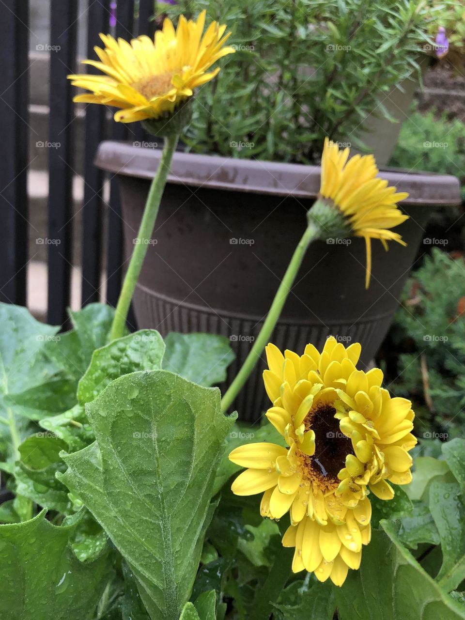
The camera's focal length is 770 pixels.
Question: Looking at the picture, what's the actual width of the yellow daisy facing camera at pixel column 326, row 454 (cm)? A rough figure will do.
Answer: I'd put it at 8 cm.

Question: How far is the green leaf at pixel column 121, row 361 from where the picture was taken (cm)? A rough figure will do.
Answer: Looks like 34 cm.

Question: How big is the dark brown flower center along its longest side (cm)? A rough figure will do.
Answer: Somewhere around 3 cm.

Question: the green flower stem at pixel column 143, row 236 or the yellow daisy facing camera at pixel column 326, row 454 nearer to camera
Answer: The yellow daisy facing camera is nearer the lens.

